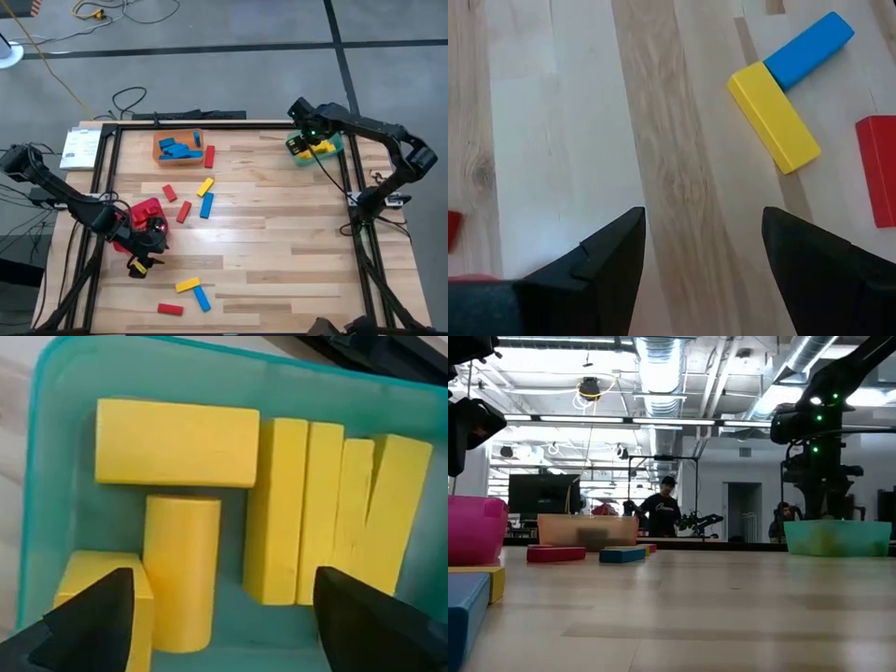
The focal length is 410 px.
What distance separates point [87, 492] from the camera?
A) 272 millimeters B) 106 millimeters C) 66 millimeters D) 170 millimeters
Answer: D)
At what distance from the camera does point [289, 483] appear?
A) 97 millimeters B) 165 millimeters
Answer: B)
Which is closer: point [258, 478], point [166, 549]?
A) point [166, 549] B) point [258, 478]
Answer: A)
